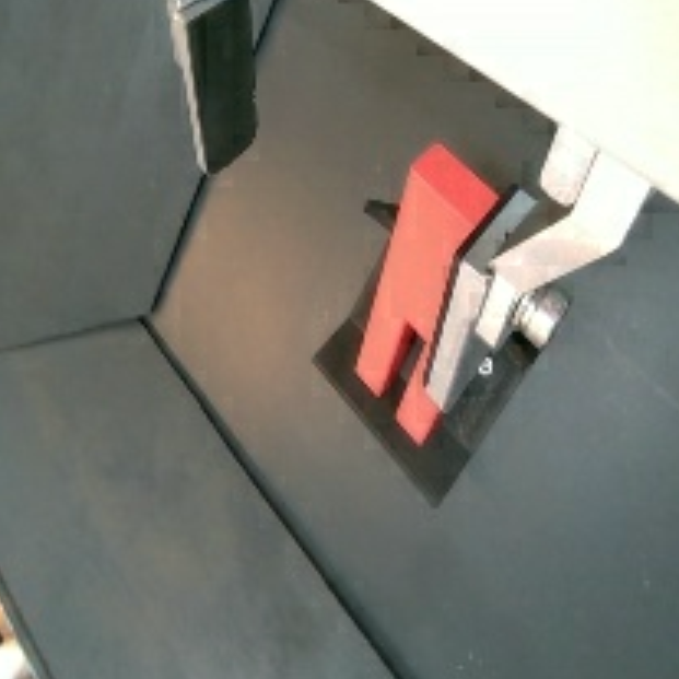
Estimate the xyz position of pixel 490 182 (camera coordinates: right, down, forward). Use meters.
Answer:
(0.102, -0.080, 0.355)

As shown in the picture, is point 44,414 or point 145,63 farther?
point 44,414

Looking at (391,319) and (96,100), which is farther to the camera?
(96,100)

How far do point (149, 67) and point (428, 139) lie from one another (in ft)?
0.757

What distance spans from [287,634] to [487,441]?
0.653 ft

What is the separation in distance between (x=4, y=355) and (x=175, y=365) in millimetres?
174

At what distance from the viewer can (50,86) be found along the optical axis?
15.85 inches

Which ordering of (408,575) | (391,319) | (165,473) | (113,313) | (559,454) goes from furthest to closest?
(113,313) > (165,473) > (408,575) > (559,454) > (391,319)

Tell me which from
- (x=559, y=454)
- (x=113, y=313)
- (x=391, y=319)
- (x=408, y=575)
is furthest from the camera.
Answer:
(x=113, y=313)

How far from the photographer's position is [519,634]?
0.373 meters

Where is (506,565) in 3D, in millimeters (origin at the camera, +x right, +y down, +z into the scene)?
(119, 122, 373)

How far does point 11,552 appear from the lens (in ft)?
1.377

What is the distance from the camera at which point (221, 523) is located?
1.447ft

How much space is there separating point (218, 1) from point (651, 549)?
1.130 ft

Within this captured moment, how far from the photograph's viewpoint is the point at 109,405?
47.4cm

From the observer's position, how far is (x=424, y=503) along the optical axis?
39.6cm

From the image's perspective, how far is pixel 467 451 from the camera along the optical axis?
1.217 feet

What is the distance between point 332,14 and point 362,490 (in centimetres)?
28.2

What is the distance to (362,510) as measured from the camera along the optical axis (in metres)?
0.420

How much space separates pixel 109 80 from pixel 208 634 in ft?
1.155

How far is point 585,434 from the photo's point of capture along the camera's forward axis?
0.344 meters

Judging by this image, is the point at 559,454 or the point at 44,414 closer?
the point at 559,454

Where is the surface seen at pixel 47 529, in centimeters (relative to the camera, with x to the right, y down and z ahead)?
(-25.7, 12.6, 42.9)
